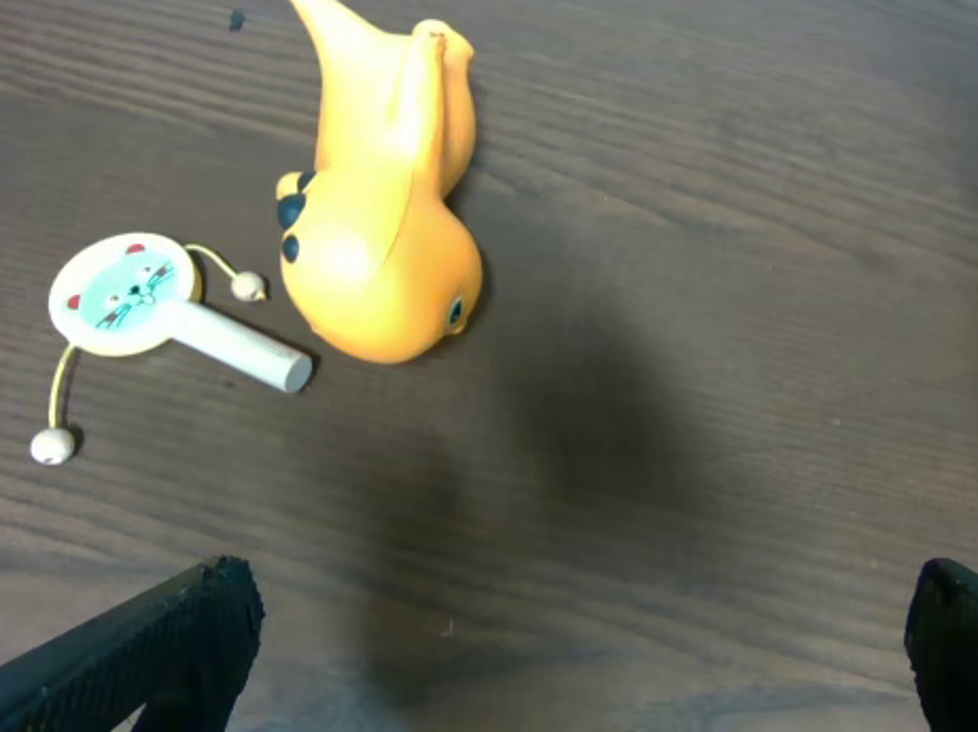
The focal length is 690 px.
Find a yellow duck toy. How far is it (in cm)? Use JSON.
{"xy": [382, 272], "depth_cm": 21.5}
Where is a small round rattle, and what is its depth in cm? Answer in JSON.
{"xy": [128, 306], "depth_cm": 25.1}
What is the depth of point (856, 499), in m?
0.267
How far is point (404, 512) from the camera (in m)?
0.240
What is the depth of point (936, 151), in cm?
36.1
